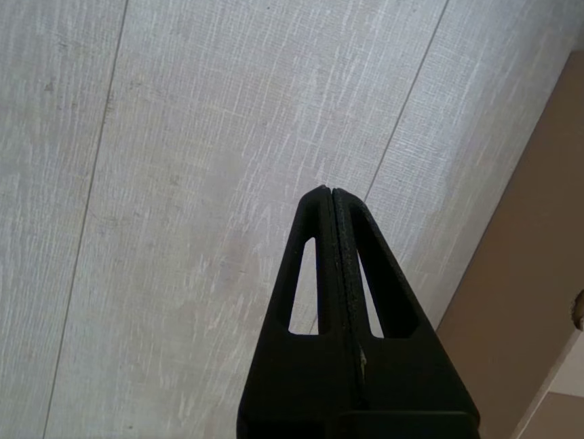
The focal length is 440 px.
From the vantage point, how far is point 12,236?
1.114 ft

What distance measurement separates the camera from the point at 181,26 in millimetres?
306

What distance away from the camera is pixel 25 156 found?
32.0cm

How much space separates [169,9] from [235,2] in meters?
0.046

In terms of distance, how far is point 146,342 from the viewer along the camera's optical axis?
39.2cm

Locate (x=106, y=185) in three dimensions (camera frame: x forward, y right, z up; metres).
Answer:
(0.337, -0.142, 0.026)

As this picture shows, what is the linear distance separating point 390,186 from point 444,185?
4.7cm

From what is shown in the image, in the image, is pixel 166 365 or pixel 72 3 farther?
pixel 166 365

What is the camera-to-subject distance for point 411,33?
0.330 meters

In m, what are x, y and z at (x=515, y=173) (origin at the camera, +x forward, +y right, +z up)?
(0.368, 0.188, 0.039)

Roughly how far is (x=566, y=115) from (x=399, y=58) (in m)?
0.132

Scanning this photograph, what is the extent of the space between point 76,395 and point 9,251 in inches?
5.95

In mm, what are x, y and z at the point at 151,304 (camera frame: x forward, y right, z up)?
(379, -121, -73)

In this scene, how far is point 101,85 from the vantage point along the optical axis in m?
0.311

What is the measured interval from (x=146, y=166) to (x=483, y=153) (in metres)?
0.274

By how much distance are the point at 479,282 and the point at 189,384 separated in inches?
11.03

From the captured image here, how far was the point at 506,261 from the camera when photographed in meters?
0.352

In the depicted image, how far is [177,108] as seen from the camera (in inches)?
12.78

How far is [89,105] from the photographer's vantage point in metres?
0.315
